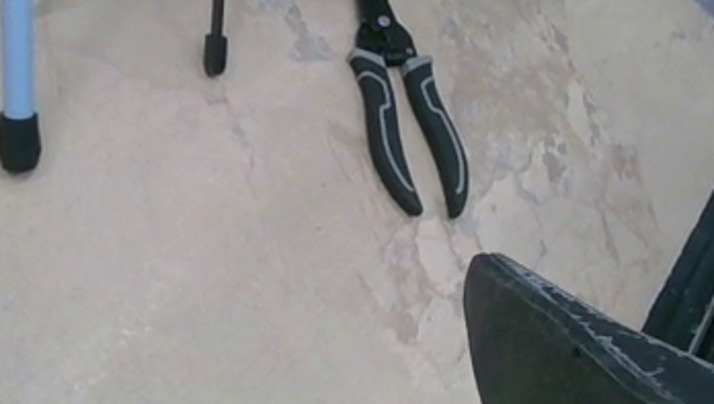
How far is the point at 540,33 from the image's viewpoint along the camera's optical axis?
62.6 centimetres

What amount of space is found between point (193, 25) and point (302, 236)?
0.133m

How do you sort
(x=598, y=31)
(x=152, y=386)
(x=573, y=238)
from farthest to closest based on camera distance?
(x=598, y=31) → (x=573, y=238) → (x=152, y=386)

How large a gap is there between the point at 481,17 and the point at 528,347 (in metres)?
0.506

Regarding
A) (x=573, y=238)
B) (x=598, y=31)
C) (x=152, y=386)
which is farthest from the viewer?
(x=598, y=31)

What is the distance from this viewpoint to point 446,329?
46.9cm

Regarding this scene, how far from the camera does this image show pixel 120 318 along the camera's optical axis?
1.257 feet

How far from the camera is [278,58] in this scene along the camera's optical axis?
0.497m

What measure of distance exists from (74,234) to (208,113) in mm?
103

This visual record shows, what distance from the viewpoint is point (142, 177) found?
420mm

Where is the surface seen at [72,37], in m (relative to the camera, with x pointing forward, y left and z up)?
(0.435, 0.146, 0.084)

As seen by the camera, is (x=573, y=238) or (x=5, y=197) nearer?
(x=5, y=197)

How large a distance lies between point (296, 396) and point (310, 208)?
99 millimetres

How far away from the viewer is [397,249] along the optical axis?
478 millimetres

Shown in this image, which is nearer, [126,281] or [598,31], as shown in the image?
[126,281]

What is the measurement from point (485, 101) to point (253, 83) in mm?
160

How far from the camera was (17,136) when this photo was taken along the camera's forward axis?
1.224ft

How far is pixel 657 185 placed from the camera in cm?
60.9

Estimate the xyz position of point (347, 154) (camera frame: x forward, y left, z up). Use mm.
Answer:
(489, 7, 26)

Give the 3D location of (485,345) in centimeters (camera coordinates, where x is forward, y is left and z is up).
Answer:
(14.1, -1.9, -2.2)

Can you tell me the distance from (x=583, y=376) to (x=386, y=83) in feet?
1.378

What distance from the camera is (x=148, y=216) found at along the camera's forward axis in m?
0.412
